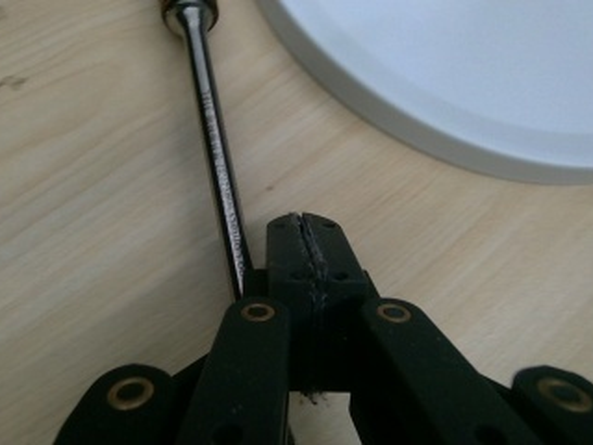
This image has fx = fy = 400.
distance the spot at pixel (x=295, y=151) to the screwdriver @ (x=217, y=154): 2.6 centimeters
the screwdriver @ (x=217, y=154) camera depth: 11.1 centimeters
measured distance the spot at pixel (x=323, y=238) to the spot at pixel (x=365, y=119): 5.8 centimeters
the spot at pixel (x=134, y=136)–the spot at pixel (x=271, y=184) distance: 4.5 centimeters
the spot at pixel (x=351, y=295) depth (from camera): 7.6 centimeters
the spot at pixel (x=377, y=219) depth (from camera): 12.4 centimeters
distance between the spot at pixel (x=351, y=295) and the spot at pixel (x=377, y=219): 5.2 centimeters
the spot at pixel (x=271, y=184) depth (from camera): 12.2 centimeters
